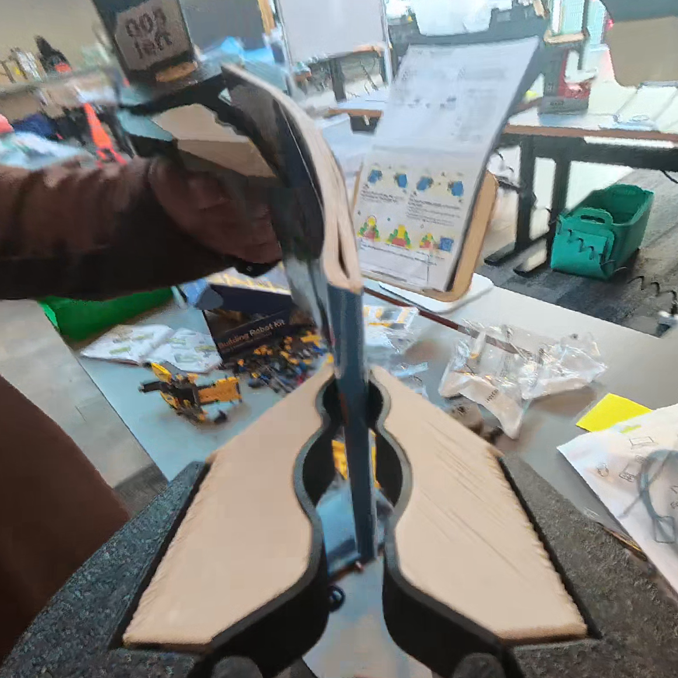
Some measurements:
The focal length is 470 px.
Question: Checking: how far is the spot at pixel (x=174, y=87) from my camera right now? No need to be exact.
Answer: Maybe 29 cm.

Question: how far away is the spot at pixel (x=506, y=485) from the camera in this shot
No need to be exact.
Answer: It's about 8 cm away.

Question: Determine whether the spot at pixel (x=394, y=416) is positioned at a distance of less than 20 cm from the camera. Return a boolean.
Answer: true

